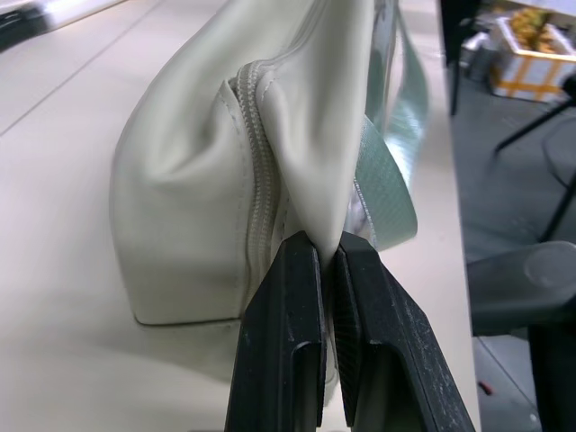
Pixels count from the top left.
Which has the larger depth value, point column 496, row 305 or point column 167, row 221? Answer: point column 496, row 305
Which has the larger depth value, point column 266, row 141 or point column 310, row 252? Answer: point column 266, row 141
For this image, determine the depth of point column 234, row 99. [cm] Number only. Answer: 10.2
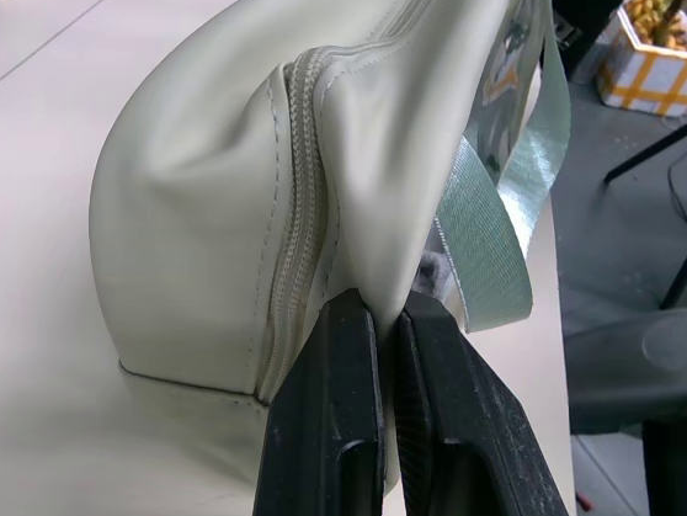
Which has the larger depth value, point column 515, row 262 or point column 235, row 505? Answer: point column 235, row 505
Which has the larger depth value, point column 430, row 118 or point column 249, row 384? Answer: point column 249, row 384
For this image, determine the depth of point column 246, row 22. [cm] Number only. Answer: 12.8
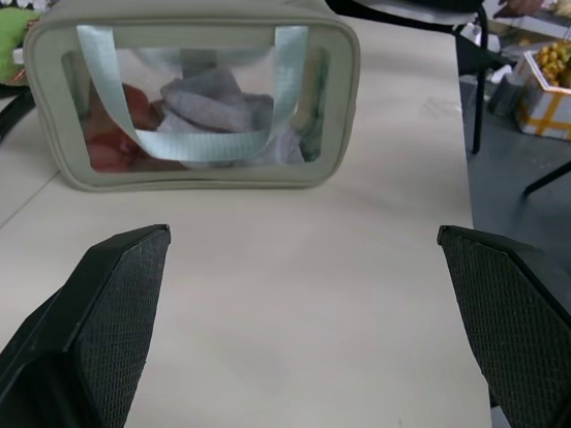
Which has the larger depth value, point column 172, row 19 or point column 455, row 262? Answer: point column 172, row 19
Which has the larger depth value, point column 416, row 131 or point column 294, row 84? Answer: point column 416, row 131
For this image, determine the depth of point column 554, row 264. [cm] Number only. Answer: 7.4
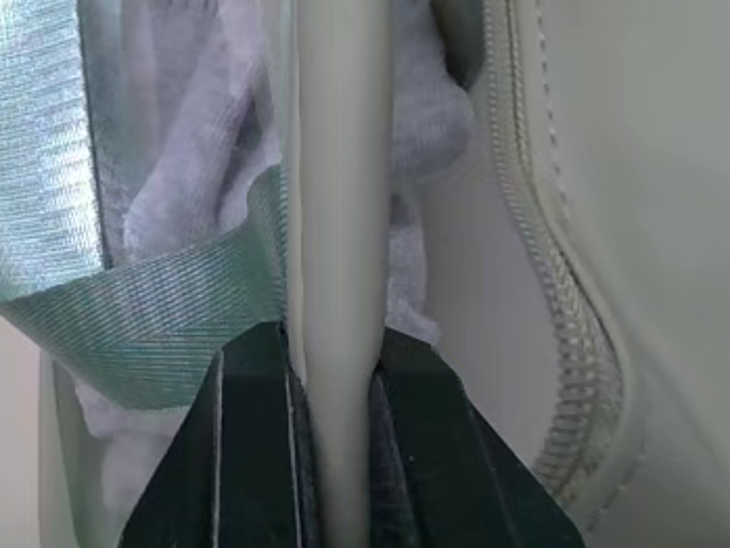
Which has the larger depth value, point column 446, row 394 or point column 643, row 84? Answer: point column 643, row 84
Which has the larger depth value, point column 306, row 385 or point column 567, row 57? Answer: point column 567, row 57
For this image, determine the depth of point column 657, row 337. [cm] Number only. Answer: 9.6
